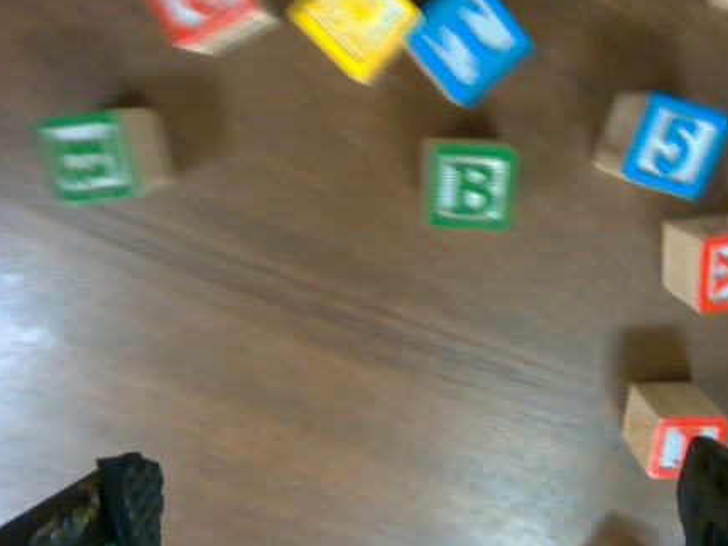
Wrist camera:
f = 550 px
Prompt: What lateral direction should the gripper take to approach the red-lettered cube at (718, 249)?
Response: right

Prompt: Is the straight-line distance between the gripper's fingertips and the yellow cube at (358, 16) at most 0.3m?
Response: yes

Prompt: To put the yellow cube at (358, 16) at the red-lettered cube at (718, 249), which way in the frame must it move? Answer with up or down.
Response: down

